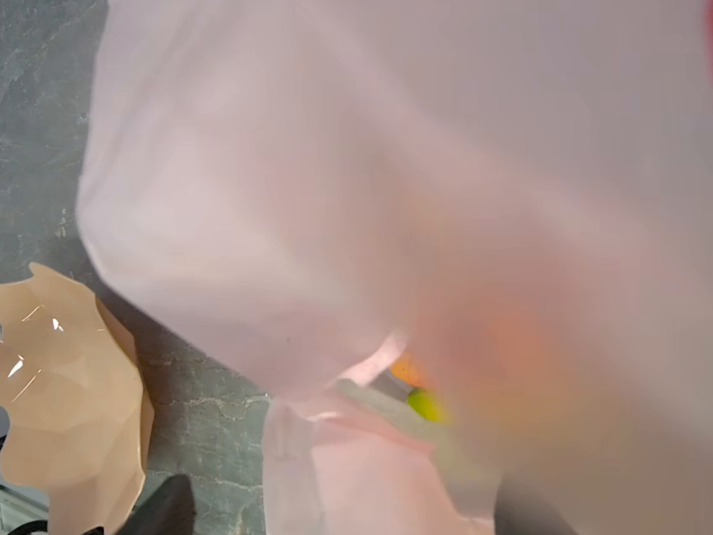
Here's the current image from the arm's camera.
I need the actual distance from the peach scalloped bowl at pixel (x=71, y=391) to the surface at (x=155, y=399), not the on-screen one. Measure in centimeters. 11.6 centimeters.
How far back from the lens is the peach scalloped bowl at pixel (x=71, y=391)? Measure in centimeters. 45.9 centimeters.
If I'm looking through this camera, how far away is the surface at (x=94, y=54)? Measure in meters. 0.406 meters.
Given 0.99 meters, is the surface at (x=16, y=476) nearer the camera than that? Yes.
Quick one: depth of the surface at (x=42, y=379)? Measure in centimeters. 45.9 centimeters.
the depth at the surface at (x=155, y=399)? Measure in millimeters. 425 millimeters.
